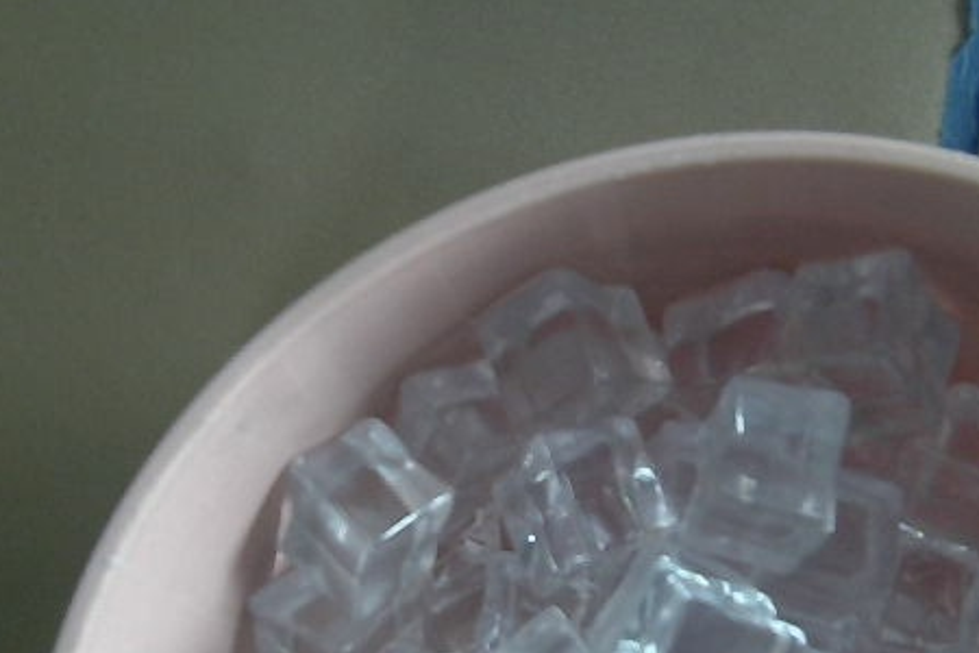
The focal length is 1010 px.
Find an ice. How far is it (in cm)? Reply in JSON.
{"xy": [573, 349], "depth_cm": 16.7}
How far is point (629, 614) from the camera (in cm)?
16.0
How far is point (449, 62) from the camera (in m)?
0.222
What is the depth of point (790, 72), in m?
0.224
